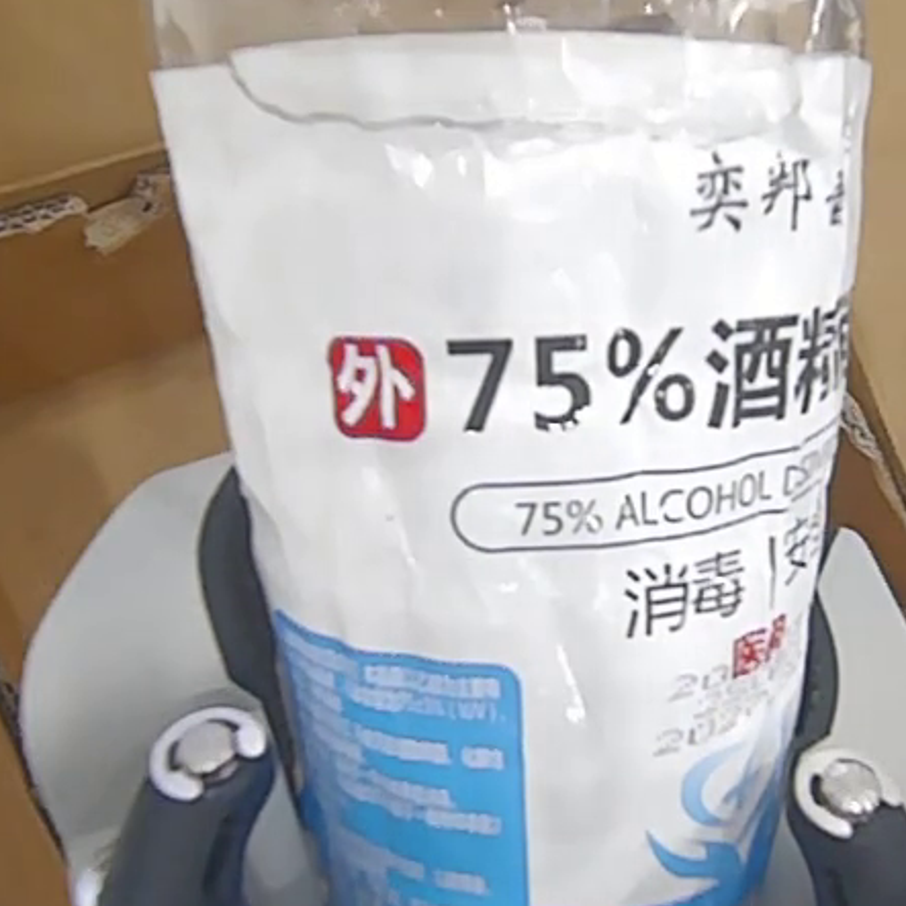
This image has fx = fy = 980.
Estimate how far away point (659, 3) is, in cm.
6.7
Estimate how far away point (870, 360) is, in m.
0.358
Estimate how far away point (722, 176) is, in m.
0.072
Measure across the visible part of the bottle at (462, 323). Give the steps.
Real size ≈ 5.5 cm
Edges: (207, 323), (847, 323)
Size in pixels = 847 - 207 = 640 px
